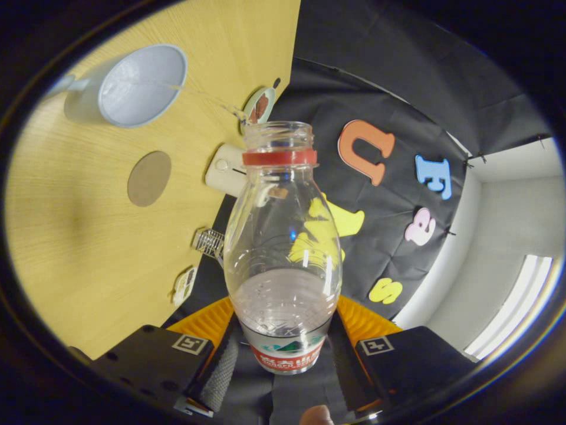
the small white box seen at 226,170 distance from viewpoint ... 455mm
measured depth of the point at 410,279 ... 1049mm
the round brown coaster seen at 148,178 depth (from camera) ... 272mm
